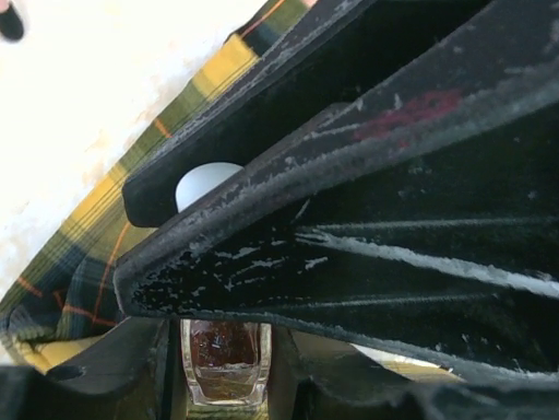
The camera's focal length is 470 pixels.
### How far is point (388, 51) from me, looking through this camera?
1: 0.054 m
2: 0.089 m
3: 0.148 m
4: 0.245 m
2

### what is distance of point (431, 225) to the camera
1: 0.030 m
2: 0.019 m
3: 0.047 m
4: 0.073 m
4

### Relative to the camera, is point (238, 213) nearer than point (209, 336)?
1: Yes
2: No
1

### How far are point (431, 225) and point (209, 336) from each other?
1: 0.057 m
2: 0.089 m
1

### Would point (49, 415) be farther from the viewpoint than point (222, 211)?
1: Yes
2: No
2

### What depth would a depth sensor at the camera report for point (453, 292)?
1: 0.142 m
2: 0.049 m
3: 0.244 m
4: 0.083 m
4

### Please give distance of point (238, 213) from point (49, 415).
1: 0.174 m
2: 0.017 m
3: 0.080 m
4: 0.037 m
4

